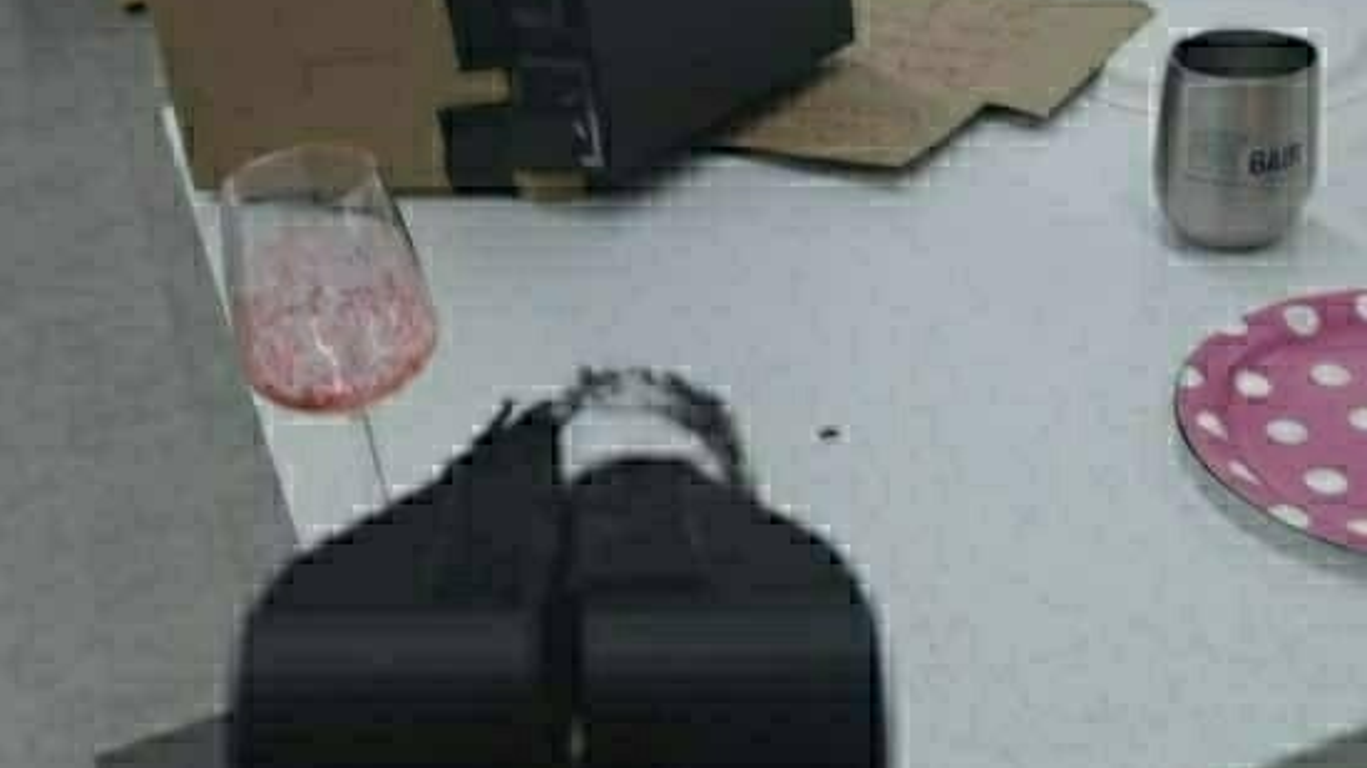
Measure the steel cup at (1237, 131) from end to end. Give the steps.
True size ~ 12.3 cm
Opposite edges: (1234, 250), (1241, 29)
Size in the image = sqrt((1241 - 1234)**2 + (250 - 29)**2) = 221 px
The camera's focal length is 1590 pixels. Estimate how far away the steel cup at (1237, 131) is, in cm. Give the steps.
Depth = focal length * true size / size in the image = 1590 * 12.3 / 221 = 88.5 cm
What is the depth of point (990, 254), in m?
0.893
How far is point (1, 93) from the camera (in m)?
3.656
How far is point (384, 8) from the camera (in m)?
0.972
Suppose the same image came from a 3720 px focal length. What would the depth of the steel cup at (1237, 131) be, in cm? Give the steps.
Depth = focal length * true size / size in the image = 3720 * 12.3 / 221 = 207.0 cm
